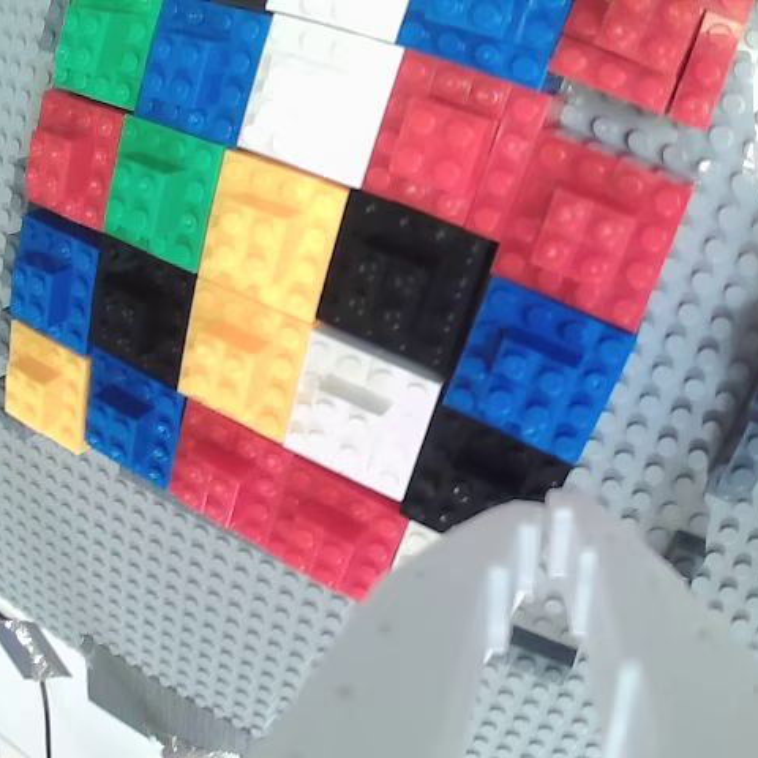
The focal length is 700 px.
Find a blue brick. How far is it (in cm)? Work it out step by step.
Location: (542, 363)
Edge pixels: (509, 434), (565, 307)
Span in pixels = sqrt((565 - 509)^2 + (434 - 307)^2) = 139 px
True span ≈ 3.2 cm
Depth = focal length * true span / span in pixels = 700 * 3.2 / 139 = 16.1 cm
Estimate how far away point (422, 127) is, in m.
0.15
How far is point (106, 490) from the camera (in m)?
0.23
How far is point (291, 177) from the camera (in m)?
0.16
